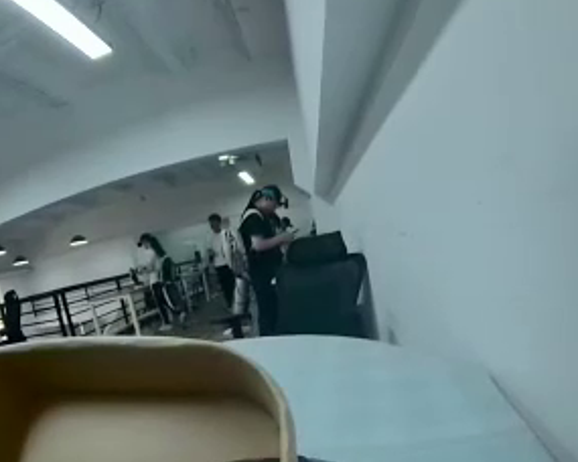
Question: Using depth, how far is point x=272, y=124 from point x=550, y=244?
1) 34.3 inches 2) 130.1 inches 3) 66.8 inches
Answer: 2

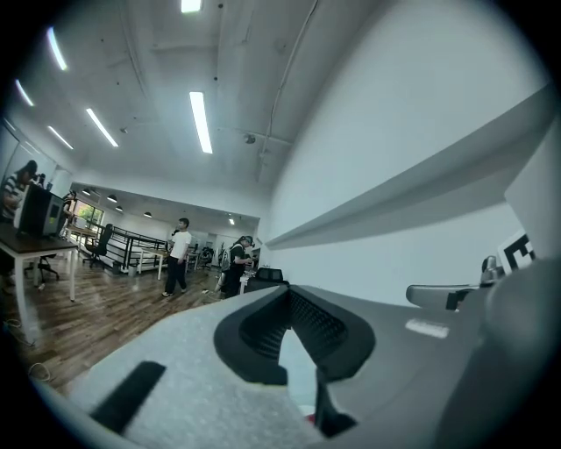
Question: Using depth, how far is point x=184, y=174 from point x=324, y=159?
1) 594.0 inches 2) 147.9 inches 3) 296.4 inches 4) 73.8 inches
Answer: 2

